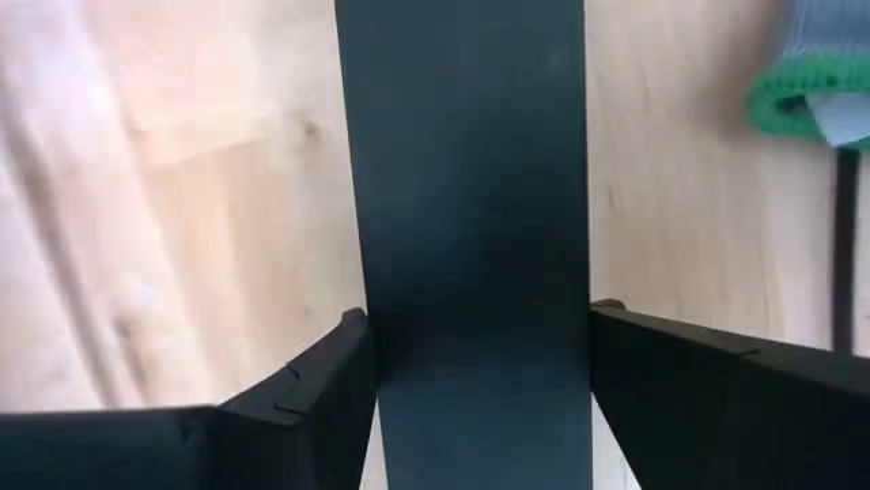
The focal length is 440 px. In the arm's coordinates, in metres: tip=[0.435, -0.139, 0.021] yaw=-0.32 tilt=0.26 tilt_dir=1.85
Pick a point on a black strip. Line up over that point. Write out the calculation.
Black strip: pixel (847, 252)
Where the gripper would land: (478, 323)
Gap right in the image ~ 0.096 m
Gap up in the image ~ 0.017 m
Image right, in the arm's axes = (cos(yaw), sin(yaw)) = (cos(-0.32), sin(-0.32)) = (0.949, -0.315)
Image up, in the arm's axes = (-sin(yaw), cos(yaw)) = (0.315, 0.949)
Move = gap right * image right + gap up * image up = 0.096 * (0.949, -0.315) + 0.017 * (0.315, 0.949) = (0.096, -0.014) m
Goal = tip + move = (0.435, -0.139) + (0.096, -0.014) = (0.531, -0.153) m
Length of the move = sqrt(0.096**2 + (-0.014)**2) = 0.097 m
Lined up to begin with (within 0.02 m)? 0.097 >= 0.02, so no
